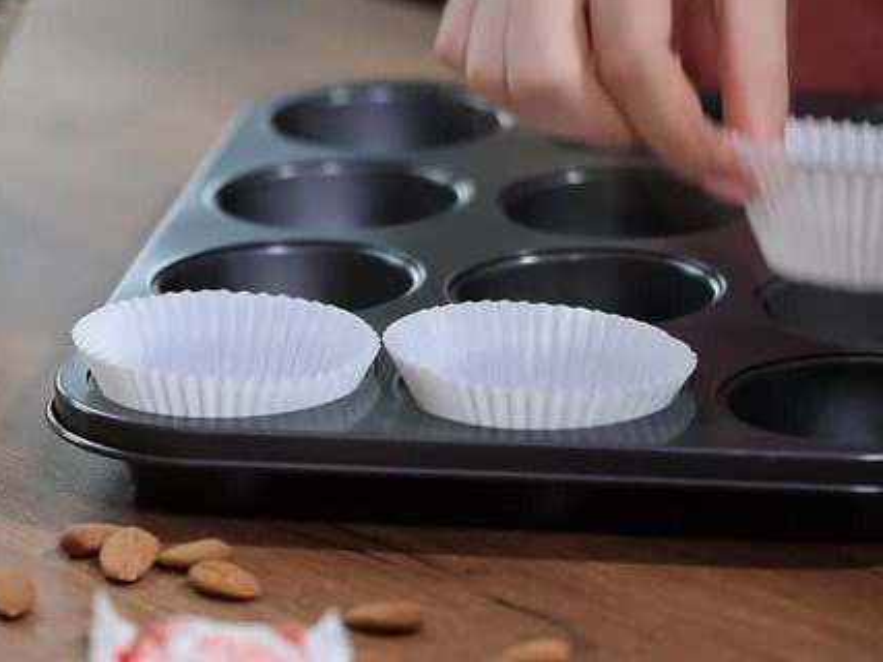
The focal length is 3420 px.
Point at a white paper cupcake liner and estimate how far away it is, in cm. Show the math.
Location: (224, 352)
Endpoints: (79, 350), (375, 354)
Span in pixels = sqrt((375 - 79)^2 + (354 - 350)^2) = 296 px
Physical span ≈ 7.1 cm
Distance = focal length * physical span / span in pixels = 3420 * 7.1 / 296 = 82.0 cm
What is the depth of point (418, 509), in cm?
78.6
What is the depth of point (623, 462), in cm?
75.7
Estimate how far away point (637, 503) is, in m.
0.778
